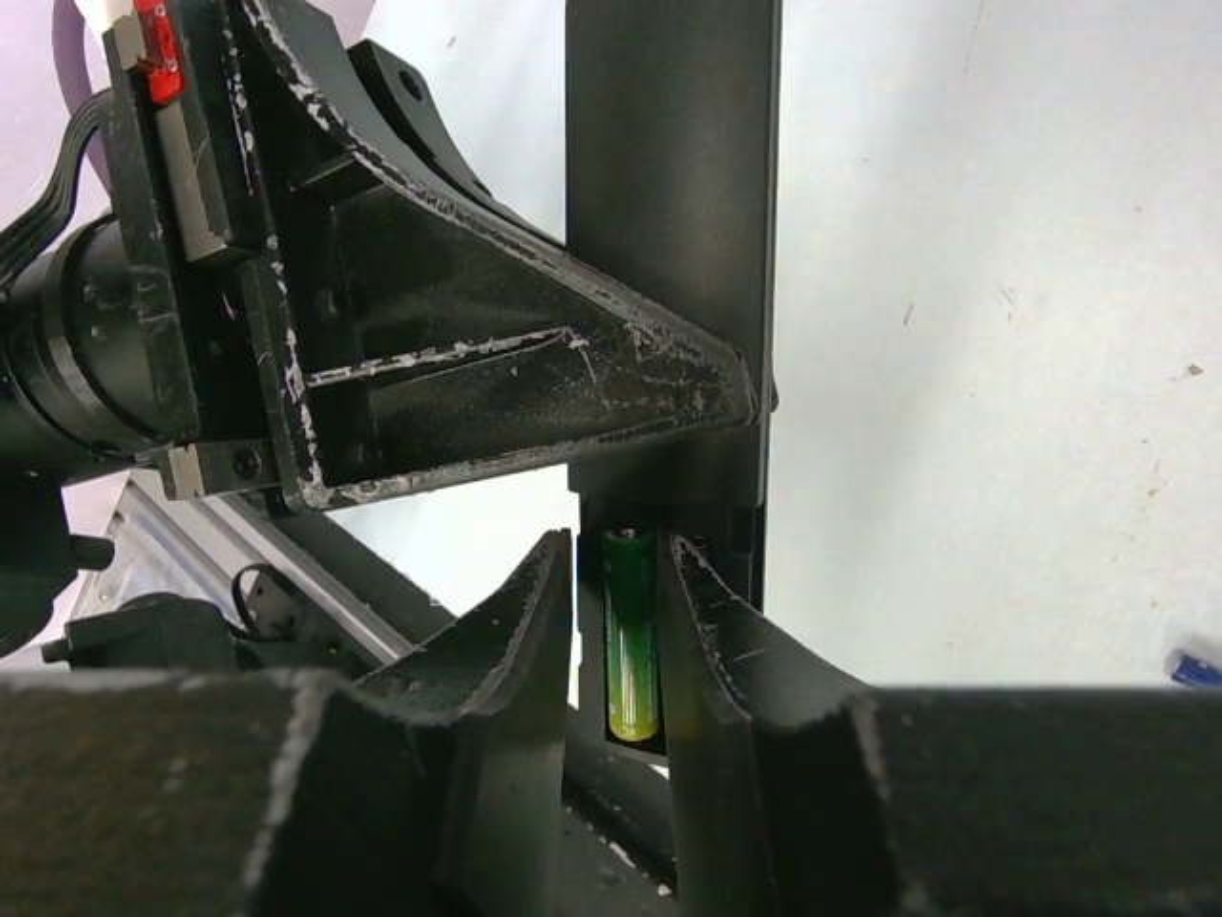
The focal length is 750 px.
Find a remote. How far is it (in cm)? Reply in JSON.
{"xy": [673, 230], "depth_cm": 13.4}
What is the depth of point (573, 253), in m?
0.142
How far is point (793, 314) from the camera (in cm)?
35.2
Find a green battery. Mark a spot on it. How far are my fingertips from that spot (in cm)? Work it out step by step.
Where the fingertips would meet: at (613, 548), depth: about 14.9 cm
Green battery: at (631, 637), depth: about 14.4 cm
Ahead = object depth - fingertip depth = 14.4 - 14.9 = -0.5 cm
Right of the fingertips: about 0.3 cm
Down from the fingertips: about 1.7 cm
Total distance = sqrt(ahead^2 + right^2 + down^2) = sqrt((-0.5)^2 + 0.3^2 + 1.7^2) = 1.8 cm
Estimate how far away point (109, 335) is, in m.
0.158
